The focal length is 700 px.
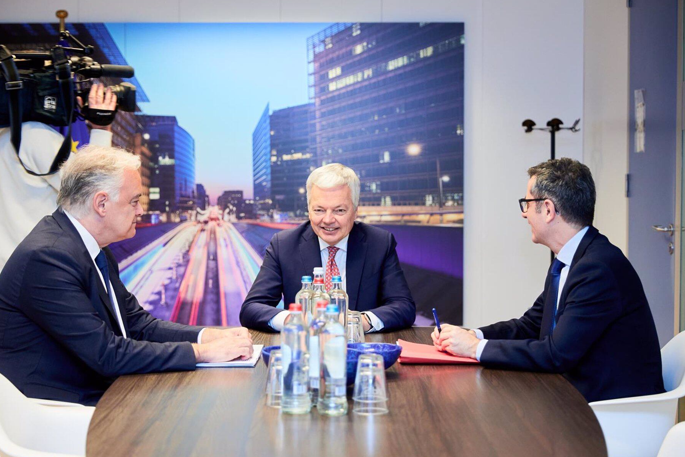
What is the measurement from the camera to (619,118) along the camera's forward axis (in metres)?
4.47

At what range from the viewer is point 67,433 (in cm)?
178

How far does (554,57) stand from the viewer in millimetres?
5054

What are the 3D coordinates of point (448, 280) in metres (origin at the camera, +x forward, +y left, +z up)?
(5.07, -0.77, -0.38)

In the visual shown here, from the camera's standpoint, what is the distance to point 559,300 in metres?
2.28

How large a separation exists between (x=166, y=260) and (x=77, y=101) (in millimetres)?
1963

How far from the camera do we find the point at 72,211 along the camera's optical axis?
7.31 ft

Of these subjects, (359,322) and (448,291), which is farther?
(448,291)

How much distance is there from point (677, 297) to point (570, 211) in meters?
1.75

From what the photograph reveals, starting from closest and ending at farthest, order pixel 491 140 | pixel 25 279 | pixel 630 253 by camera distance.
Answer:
pixel 25 279 < pixel 630 253 < pixel 491 140

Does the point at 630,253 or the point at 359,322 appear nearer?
the point at 359,322

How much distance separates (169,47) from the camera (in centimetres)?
504

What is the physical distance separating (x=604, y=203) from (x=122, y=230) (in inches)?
137

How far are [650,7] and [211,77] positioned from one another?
2.93m

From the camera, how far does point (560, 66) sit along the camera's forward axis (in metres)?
5.05

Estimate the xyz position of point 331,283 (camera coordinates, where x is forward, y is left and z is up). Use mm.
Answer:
(2876, 44, -229)

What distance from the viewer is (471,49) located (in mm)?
5064

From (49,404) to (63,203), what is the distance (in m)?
0.68

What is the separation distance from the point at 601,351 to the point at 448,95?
3.19m

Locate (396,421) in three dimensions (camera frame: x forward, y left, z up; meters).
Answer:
(1.54, -0.12, -0.43)

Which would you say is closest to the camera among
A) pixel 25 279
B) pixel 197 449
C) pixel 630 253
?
pixel 197 449

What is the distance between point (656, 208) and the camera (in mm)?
3975

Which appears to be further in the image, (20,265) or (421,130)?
(421,130)
